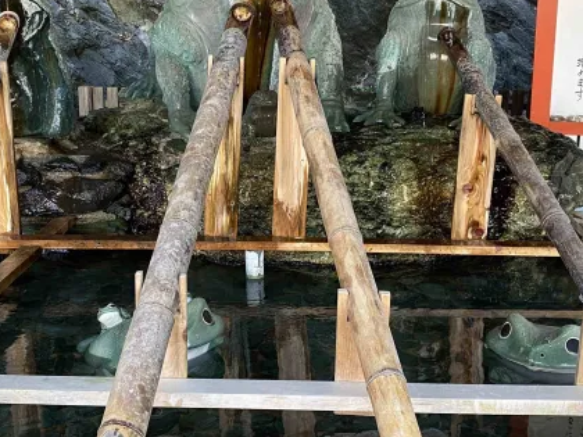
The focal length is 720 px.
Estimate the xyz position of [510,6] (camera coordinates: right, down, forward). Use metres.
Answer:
(2.98, -2.91, 9.88)

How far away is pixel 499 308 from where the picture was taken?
4325 millimetres

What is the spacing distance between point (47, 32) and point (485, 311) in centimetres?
350

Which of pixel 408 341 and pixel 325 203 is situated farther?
pixel 408 341

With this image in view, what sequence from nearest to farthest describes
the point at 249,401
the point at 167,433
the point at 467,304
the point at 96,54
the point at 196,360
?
1. the point at 249,401
2. the point at 167,433
3. the point at 196,360
4. the point at 467,304
5. the point at 96,54

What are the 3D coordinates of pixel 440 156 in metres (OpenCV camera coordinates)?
(1.00, -0.42, 4.84)

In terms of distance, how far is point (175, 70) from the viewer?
4.86 meters

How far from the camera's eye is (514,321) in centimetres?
369

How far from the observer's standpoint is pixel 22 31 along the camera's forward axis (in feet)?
15.7

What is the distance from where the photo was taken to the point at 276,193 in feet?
13.7

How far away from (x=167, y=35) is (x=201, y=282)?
1703 mm

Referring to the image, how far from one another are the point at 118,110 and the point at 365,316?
4.14 meters

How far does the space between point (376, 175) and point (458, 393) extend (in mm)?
2424

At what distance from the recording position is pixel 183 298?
8.10 feet

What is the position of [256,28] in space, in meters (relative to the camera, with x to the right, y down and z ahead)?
(-0.23, -1.25, 4.68)

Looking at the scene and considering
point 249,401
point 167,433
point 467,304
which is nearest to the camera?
point 249,401

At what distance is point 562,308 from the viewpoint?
4354 mm

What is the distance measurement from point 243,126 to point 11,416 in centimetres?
274

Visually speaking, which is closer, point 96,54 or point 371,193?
point 371,193

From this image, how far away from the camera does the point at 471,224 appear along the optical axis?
4.37 m

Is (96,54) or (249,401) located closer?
(249,401)

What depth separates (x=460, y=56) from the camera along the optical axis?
463cm

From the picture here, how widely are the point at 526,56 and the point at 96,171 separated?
289 inches
